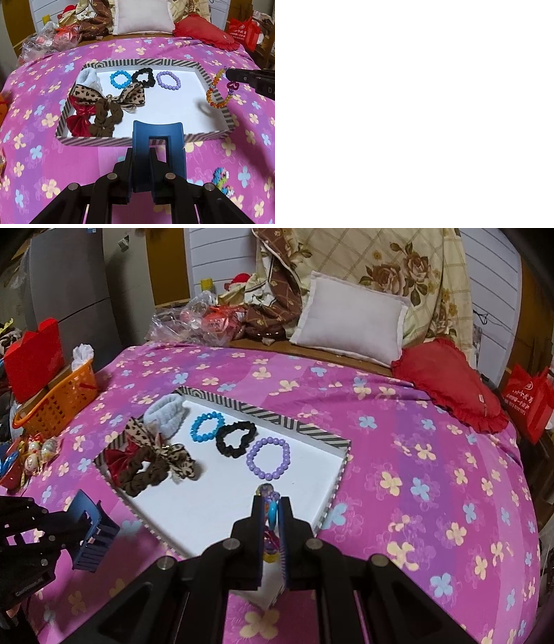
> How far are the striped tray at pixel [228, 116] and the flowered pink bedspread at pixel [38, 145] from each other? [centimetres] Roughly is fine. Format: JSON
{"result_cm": 41}
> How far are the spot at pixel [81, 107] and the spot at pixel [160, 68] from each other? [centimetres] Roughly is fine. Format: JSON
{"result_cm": 23}
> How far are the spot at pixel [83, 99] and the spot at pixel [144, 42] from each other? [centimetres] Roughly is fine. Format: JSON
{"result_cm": 40}
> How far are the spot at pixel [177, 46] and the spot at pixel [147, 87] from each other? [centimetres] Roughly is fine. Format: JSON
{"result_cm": 27}
